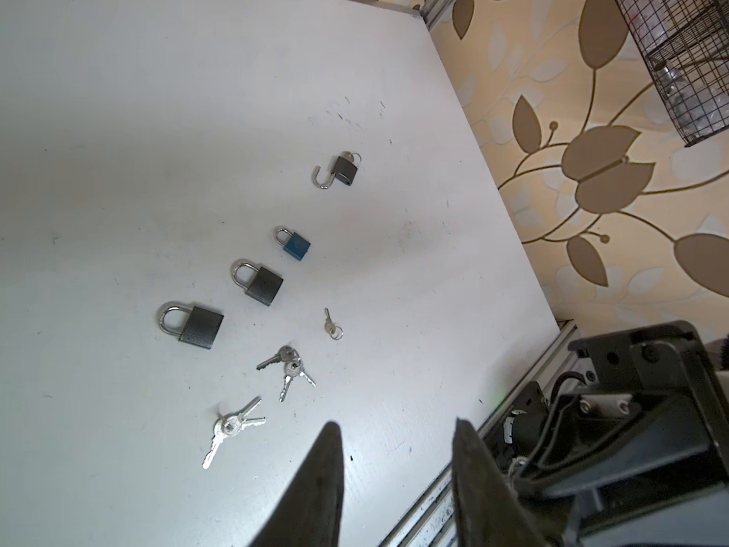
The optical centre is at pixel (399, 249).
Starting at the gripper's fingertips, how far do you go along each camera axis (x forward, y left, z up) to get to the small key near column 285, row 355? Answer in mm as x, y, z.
(264, 125, -55)
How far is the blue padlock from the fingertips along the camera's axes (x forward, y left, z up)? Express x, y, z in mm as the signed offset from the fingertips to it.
(298, 125, 58)
